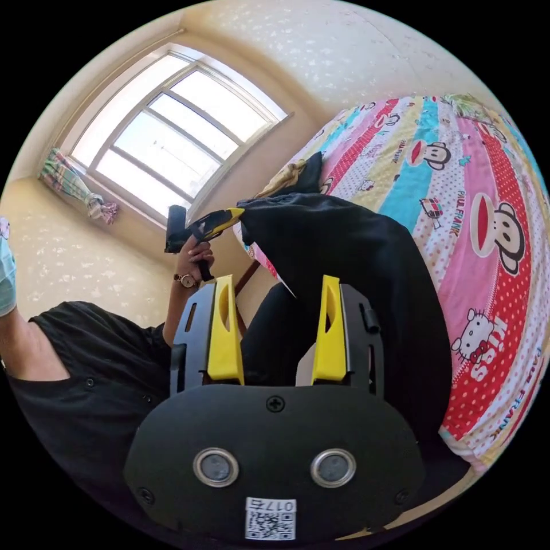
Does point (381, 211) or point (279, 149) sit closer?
point (381, 211)

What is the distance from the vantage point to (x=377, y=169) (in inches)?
16.93

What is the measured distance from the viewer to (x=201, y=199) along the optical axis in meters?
1.49

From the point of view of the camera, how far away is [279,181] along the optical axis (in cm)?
67.5

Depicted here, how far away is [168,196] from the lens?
141.8cm

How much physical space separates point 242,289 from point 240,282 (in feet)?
0.47

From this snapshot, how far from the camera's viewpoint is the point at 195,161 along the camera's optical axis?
4.540 ft

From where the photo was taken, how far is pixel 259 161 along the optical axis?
146.8 centimetres

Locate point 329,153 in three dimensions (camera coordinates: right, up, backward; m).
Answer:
(0.317, 0.751, -0.740)

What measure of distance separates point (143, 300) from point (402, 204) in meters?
1.48

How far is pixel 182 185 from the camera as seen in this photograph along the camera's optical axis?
145.7 cm

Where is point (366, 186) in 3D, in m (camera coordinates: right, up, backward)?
(0.310, 0.321, -0.436)

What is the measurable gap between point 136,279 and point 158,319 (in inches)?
17.33

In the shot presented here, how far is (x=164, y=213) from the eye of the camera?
147.1 cm

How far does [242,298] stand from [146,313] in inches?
63.91

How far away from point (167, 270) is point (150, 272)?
10.63 inches

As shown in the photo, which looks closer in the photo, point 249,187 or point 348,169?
point 348,169

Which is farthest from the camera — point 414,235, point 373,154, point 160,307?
point 160,307

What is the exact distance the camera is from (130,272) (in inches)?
39.84

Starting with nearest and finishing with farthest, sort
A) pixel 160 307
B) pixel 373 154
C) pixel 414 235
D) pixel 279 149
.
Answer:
pixel 414 235 → pixel 373 154 → pixel 160 307 → pixel 279 149

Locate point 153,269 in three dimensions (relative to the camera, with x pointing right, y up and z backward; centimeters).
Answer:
(-121.3, 12.0, -133.4)

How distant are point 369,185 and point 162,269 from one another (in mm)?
1842

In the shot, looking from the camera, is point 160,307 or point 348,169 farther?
point 160,307
